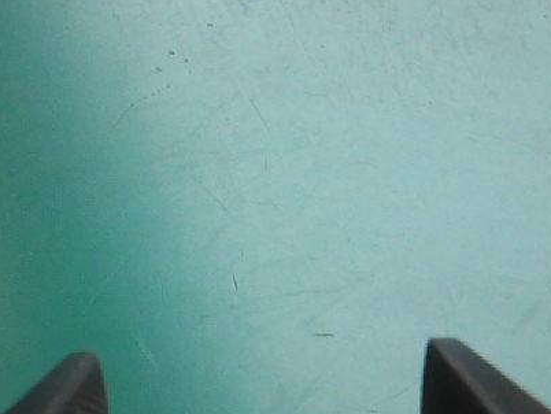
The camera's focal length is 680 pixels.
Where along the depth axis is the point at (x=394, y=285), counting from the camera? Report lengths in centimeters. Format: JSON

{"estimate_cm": 34.2}

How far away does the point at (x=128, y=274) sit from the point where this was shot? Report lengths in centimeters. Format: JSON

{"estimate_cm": 34.7}

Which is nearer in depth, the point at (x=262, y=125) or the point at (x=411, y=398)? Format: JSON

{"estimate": "point at (x=411, y=398)"}

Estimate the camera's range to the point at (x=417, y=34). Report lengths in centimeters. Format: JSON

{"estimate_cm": 40.3}

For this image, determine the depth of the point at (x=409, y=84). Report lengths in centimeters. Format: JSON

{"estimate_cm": 38.9}

